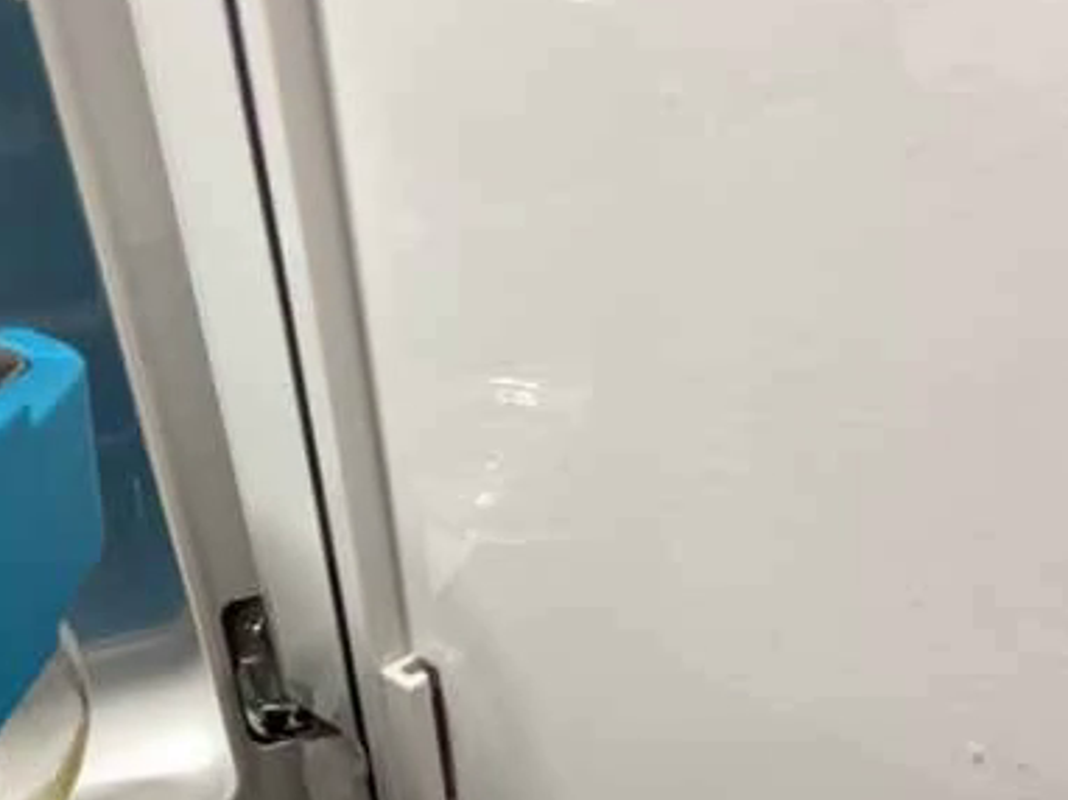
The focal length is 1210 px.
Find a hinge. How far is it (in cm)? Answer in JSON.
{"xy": [272, 711], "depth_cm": 24.1}
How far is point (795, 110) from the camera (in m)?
0.113
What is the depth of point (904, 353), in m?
0.115
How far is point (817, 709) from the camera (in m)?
0.142
